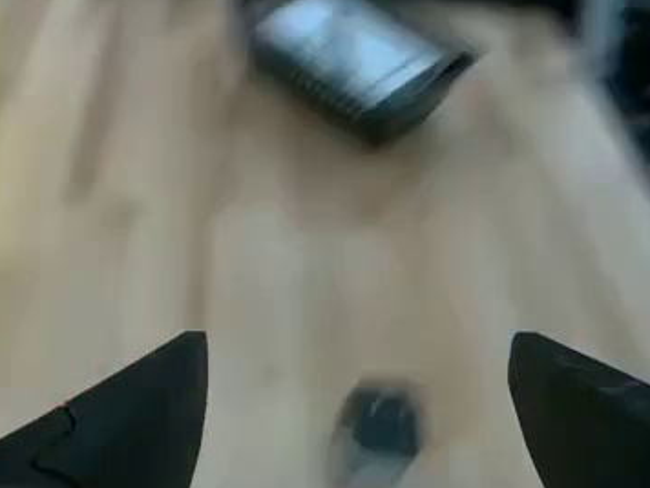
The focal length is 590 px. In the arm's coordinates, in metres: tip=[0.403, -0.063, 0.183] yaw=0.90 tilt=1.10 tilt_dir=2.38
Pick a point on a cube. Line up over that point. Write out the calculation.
Cube: at (377, 432)
Going straight down, the gripper lands: below the picture
Offset right in the picture: about 0.040 m
Offset up in the picture: about 0.051 m
Picture right, in the arm's axes = (cos(yaw), sin(yaw)) = (cos(0.90), sin(0.90)) = (0.622, 0.783)
Picture up, in the arm's axes = (-sin(yaw), cos(yaw)) = (-0.783, 0.622)
Move = offset right * picture right + offset up * picture up = 0.040 * (0.622, 0.783) + 0.051 * (-0.783, 0.622) = (-0.015, 0.063) m
Target = tip + move = (0.403, -0.063) + (-0.015, 0.063) = (0.388, 0.000) m
Distance to move = sqrt((-0.015)^2 + 0.063^2) = 0.065 m
Lined up already (within 0.02 m)? 0.065 >= 0.02, so no
